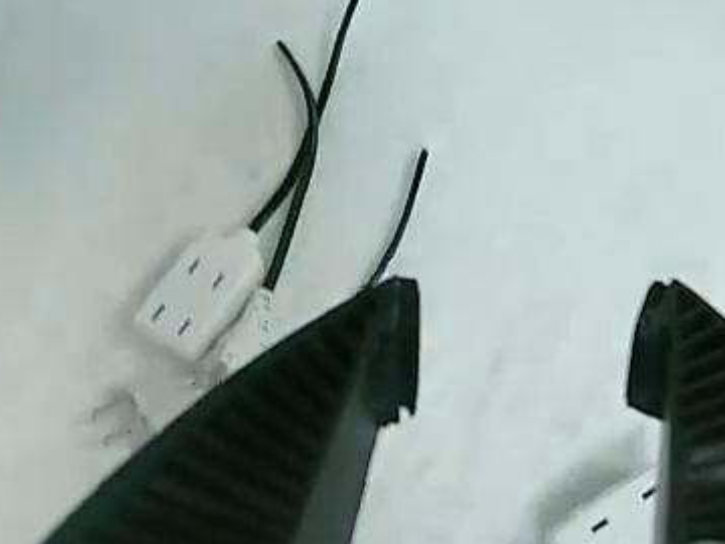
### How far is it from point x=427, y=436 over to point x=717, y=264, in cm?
14 cm

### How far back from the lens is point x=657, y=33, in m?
0.42 m

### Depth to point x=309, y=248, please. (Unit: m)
0.39 m

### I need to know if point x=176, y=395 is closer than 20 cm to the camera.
no

